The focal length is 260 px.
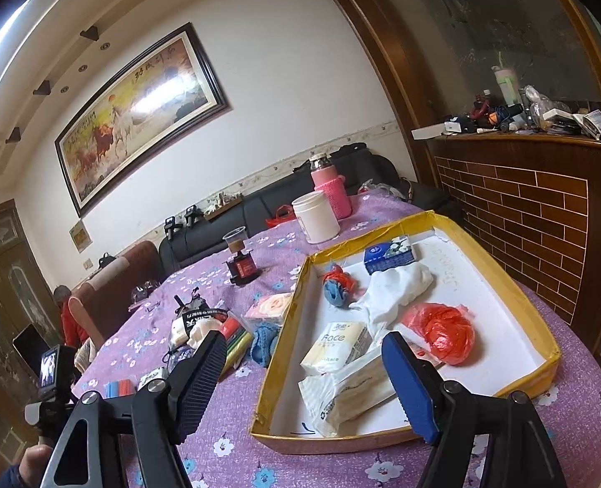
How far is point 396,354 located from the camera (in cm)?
9.2

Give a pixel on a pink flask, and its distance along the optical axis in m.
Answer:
[332,186], 0.659 m

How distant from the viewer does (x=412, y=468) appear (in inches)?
4.20

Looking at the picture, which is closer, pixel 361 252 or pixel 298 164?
pixel 361 252

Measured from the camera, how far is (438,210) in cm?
116.1

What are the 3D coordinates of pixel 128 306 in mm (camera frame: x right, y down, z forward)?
(-1241, 422, 1496)

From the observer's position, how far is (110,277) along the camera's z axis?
1.412 m

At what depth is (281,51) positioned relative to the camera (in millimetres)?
1602

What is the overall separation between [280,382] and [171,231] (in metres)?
1.954

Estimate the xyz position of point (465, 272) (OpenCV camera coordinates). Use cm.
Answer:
(20.0, 3.1, 26.2)

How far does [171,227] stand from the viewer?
1.875 meters

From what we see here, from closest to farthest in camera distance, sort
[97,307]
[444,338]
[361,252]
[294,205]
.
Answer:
[444,338]
[361,252]
[294,205]
[97,307]

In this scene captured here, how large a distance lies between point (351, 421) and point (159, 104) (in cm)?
235.9

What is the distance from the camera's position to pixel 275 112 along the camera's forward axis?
176.7cm

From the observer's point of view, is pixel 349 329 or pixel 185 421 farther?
pixel 349 329

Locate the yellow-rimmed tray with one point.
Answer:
(552,353)

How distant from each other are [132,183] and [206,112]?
2.982 ft

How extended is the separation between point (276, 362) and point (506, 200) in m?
0.983

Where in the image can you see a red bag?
[449,332]

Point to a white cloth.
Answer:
[399, 286]

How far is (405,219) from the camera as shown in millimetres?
386
